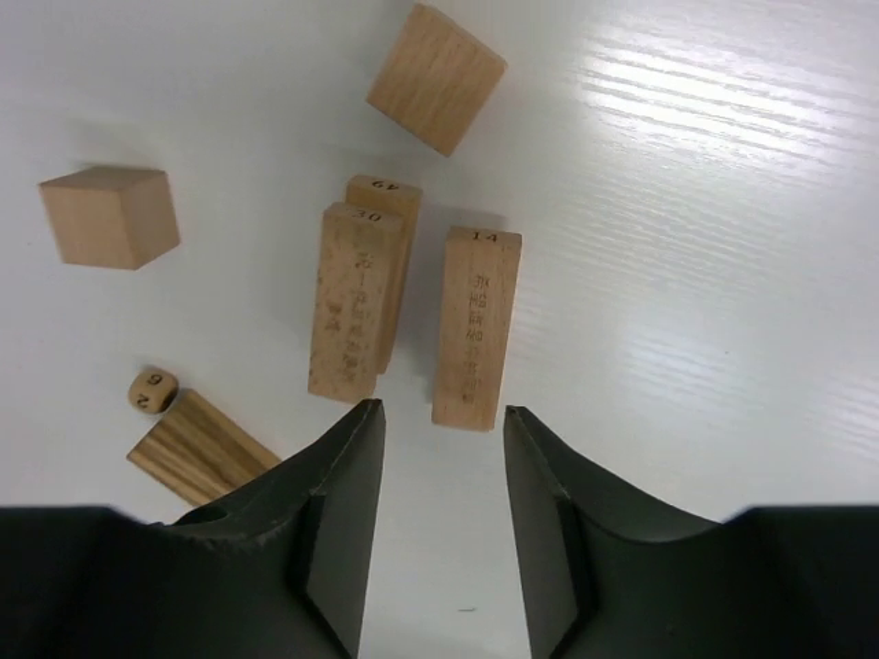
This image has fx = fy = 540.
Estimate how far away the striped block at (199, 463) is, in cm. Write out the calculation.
True size ≈ 4.1 cm
Edge pixels: (175, 494), (232, 422)
Size in the image = √((232 − 175)² + (494 − 422)²) = 92 px
Depth = focal length × true size / size in the image = 540 × 4.1 / 92 = 24.1 cm
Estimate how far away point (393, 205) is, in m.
0.187
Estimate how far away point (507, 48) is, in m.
0.171
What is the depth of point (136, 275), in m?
0.231
